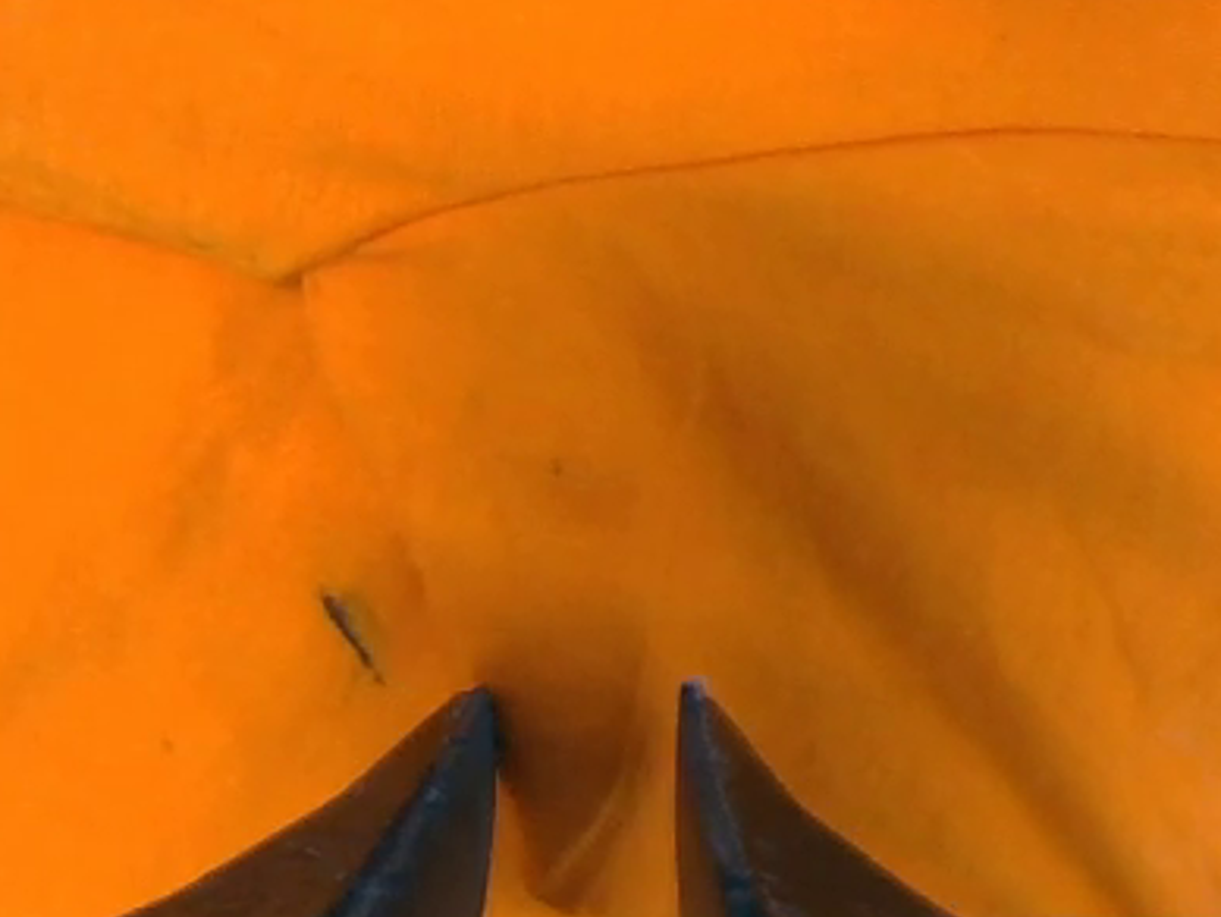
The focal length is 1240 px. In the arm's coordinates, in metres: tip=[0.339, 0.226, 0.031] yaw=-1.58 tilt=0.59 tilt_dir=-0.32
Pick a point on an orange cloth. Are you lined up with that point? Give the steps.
Orange cloth: pixel (980, 299)
Going straight down, the gripper lands at: (564, 684)
Gap right in the picture ≈ 0.056 m
Gap up in the picture ≈ 0.049 m
Picture right, in the arm's axes = (cos(yaw), sin(yaw)) = (cos(-1.58), sin(-1.58)) = (-0.009, -1.000)
Picture up, in the arm's axes = (-sin(yaw), cos(yaw)) = (1.000, -0.009)
Move = gap right * picture right + gap up * picture up = 0.056 * (-0.009, -1.000) + 0.049 * (1.000, -0.009) = (0.048, -0.056) m
New position = tip + move = (0.339, 0.226) + (0.048, -0.056) = (0.387, 0.170) m
Distance to move = sqrt(0.048^2 + (-0.056)^2) = 0.074 m
Lined up (within 0.02 m)? 0.074 >= 0.02, so no
